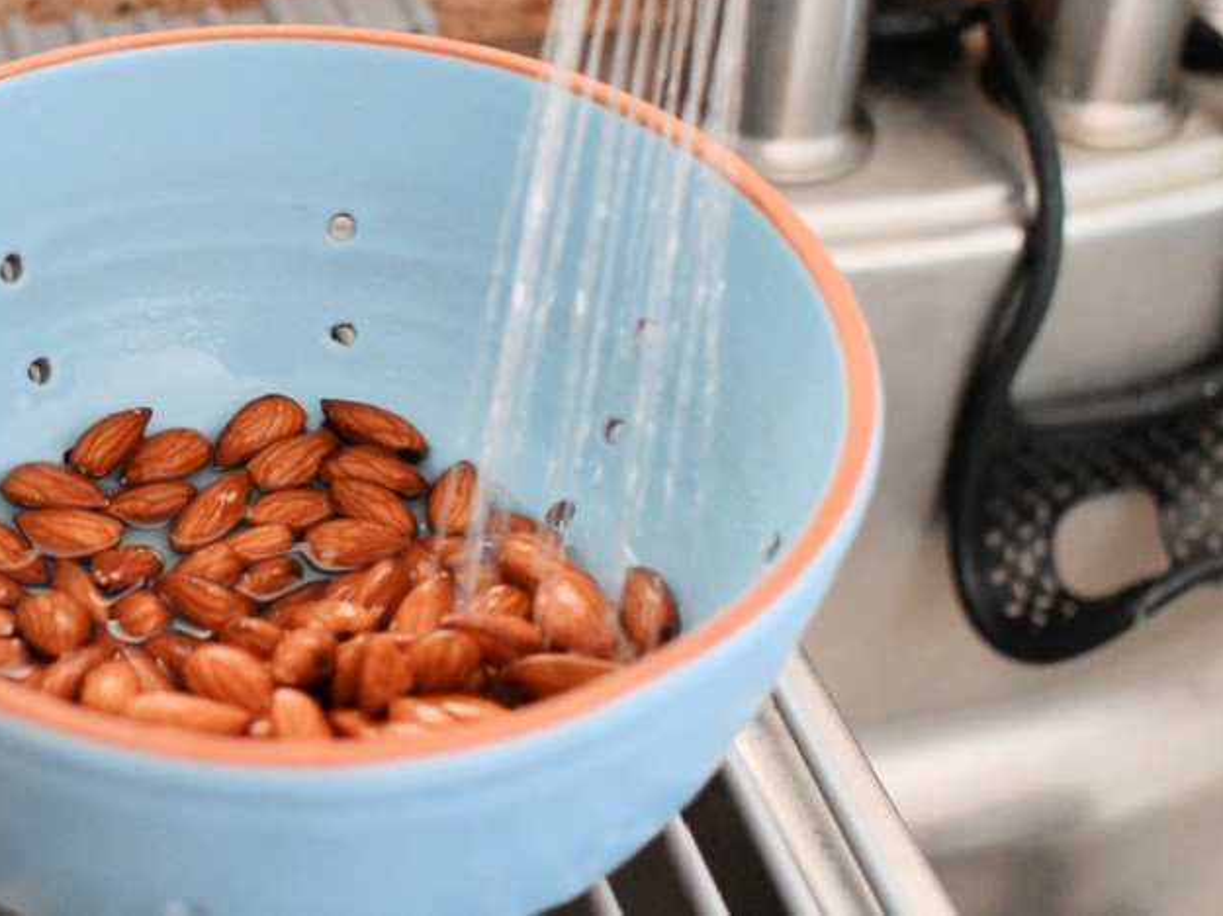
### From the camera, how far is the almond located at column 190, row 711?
505 millimetres from the camera.

